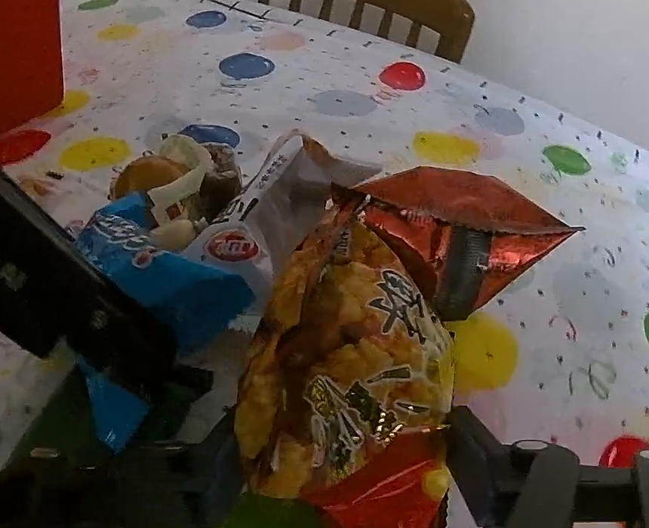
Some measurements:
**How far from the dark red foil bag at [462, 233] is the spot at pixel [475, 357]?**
7.0 centimeters

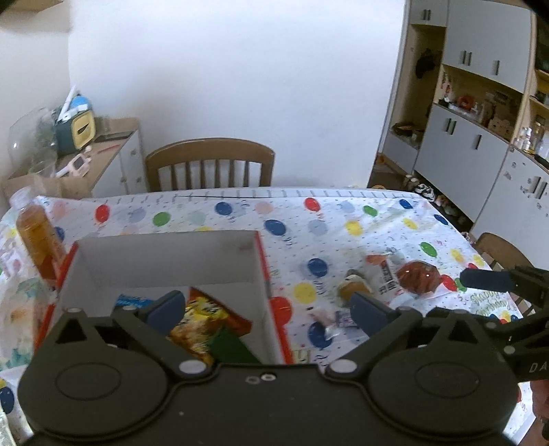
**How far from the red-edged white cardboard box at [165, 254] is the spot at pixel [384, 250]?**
41.6 centimeters

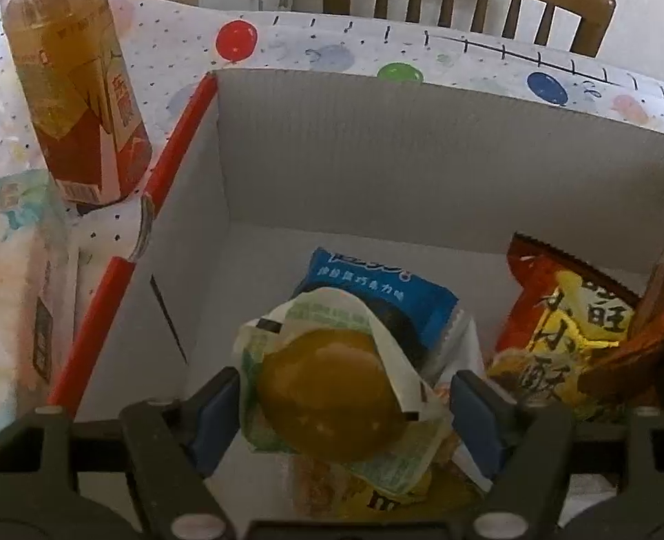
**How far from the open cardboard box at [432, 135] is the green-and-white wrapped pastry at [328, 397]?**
15.5 centimeters

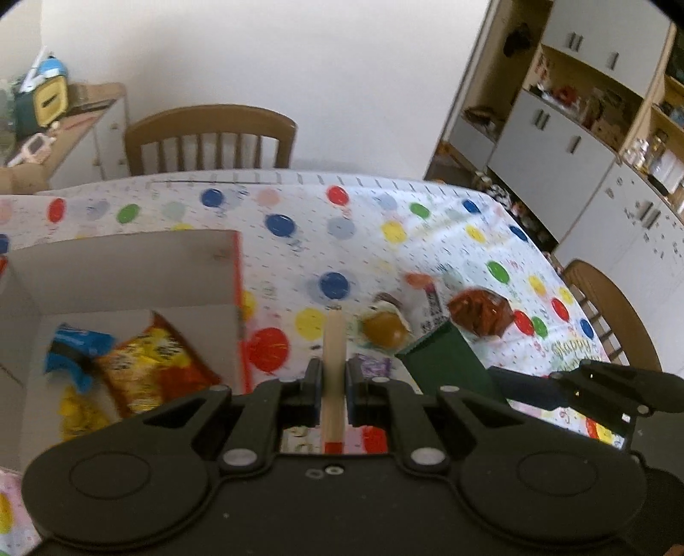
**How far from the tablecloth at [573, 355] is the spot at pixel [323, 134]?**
108.9 centimeters

